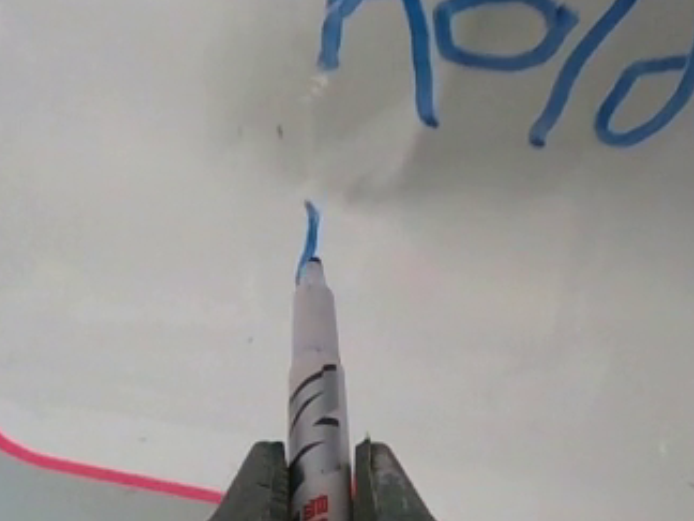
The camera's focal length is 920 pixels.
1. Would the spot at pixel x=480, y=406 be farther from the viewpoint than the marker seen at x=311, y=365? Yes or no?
Yes.
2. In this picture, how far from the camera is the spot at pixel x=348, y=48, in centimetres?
Estimated at 17.9 cm.
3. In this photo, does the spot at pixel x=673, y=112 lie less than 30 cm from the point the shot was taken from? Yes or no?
Yes.
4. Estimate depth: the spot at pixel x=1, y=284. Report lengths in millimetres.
I'd estimate 235 mm.
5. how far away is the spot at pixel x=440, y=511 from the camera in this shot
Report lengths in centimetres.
28.2 cm.
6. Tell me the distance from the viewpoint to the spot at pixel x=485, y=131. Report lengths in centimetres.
It's about 18.8 cm away.
